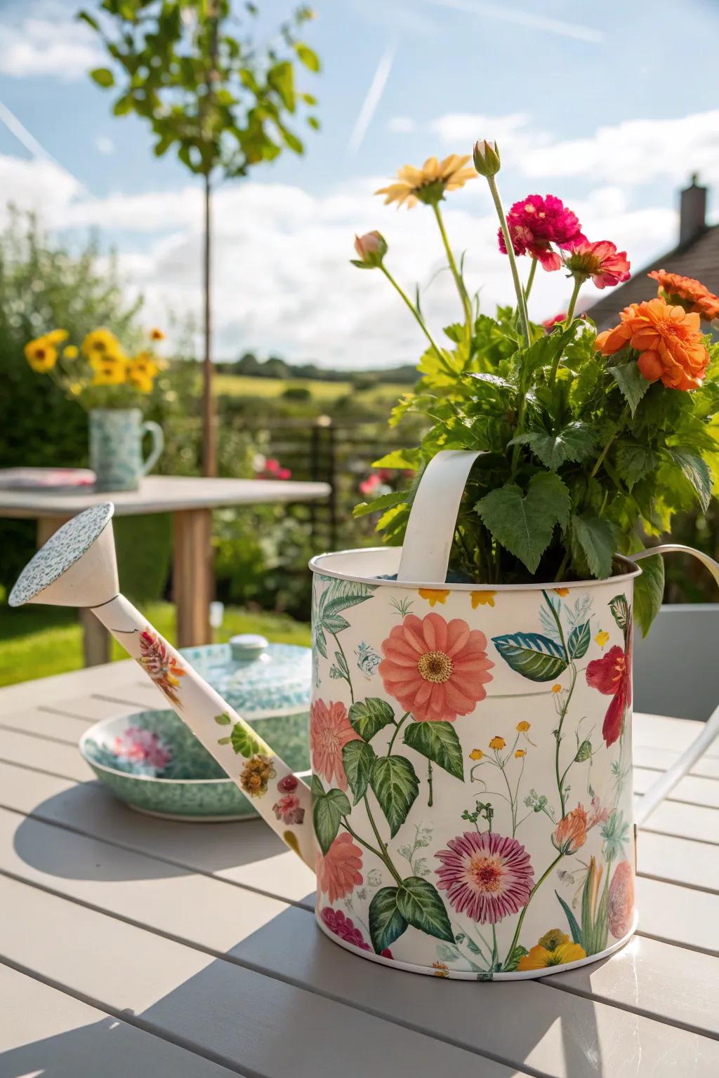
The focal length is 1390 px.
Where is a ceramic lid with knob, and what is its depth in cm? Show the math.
Position in the image: (257, 675)
Edge pixels: (181, 653), (310, 690)
Span in the image = sqrt((310 - 181)^2 + (690 - 653)^2) = 134 px
True span ≈ 10.9 cm
Distance = focal length * true span / span in the image = 1390 * 10.9 / 134 = 113.1 cm
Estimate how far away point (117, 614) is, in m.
0.885
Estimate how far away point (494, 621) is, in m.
0.813
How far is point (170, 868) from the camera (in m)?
0.979
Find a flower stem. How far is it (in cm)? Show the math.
Position in the image: (511, 260)
Edge pixels: (491, 176), (529, 346)
Span in the image = sqrt((529 - 491)^2 + (346 - 176)^2) = 174 px
True span ≈ 10.8 cm
Distance = focal length * true span / span in the image = 1390 * 10.8 / 174 = 86.3 cm
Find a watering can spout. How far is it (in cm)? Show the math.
Position in the image: (180, 683)
Edge pixels: (50, 538), (312, 868)
Span in the image = sqrt((312 - 50)^2 + (868 - 538)^2) = 421 px
True span ≈ 27.1 cm
Distance = focal length * true span / span in the image = 1390 * 27.1 / 421 = 89.5 cm
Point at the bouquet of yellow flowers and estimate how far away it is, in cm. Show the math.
Position in the image: (96, 367)
Edge pixels: (25, 355), (155, 376)
Span in the image = sqrt((155 - 25)^2 + (376 - 355)^2) = 132 px
True span ≈ 25.8 cm
Distance = focal length * true span / span in the image = 1390 * 25.8 / 132 = 271.7 cm
